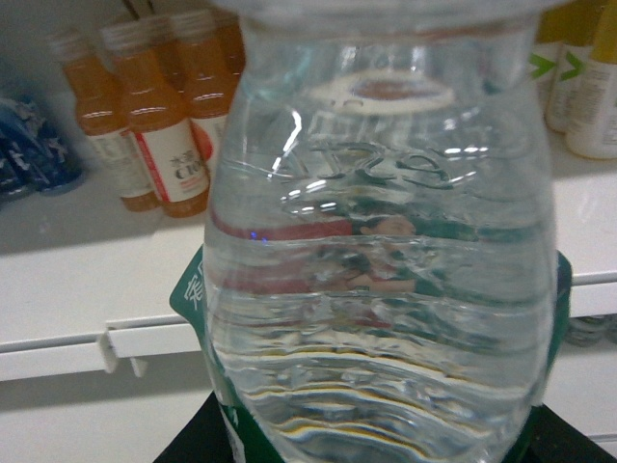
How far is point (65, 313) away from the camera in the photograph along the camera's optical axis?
1.178 feet

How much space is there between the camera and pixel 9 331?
0.352 meters

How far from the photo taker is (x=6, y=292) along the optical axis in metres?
0.399

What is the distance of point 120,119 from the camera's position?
419 millimetres

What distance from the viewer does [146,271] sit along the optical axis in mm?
378

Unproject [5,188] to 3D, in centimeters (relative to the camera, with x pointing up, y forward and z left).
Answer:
(7.5, 55.5, 45.1)

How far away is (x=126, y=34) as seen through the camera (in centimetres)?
36.3

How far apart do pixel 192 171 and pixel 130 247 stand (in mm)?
110

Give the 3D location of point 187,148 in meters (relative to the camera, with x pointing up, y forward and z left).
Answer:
(0.098, 0.411, 0.137)

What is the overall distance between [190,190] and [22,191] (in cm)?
32.6

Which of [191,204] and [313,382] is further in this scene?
[191,204]

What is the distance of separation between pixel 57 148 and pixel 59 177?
42 mm

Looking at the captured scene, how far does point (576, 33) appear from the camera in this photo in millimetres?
421

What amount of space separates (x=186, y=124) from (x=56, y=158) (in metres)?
0.270

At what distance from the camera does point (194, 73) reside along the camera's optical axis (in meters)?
0.384

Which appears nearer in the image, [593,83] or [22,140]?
[593,83]
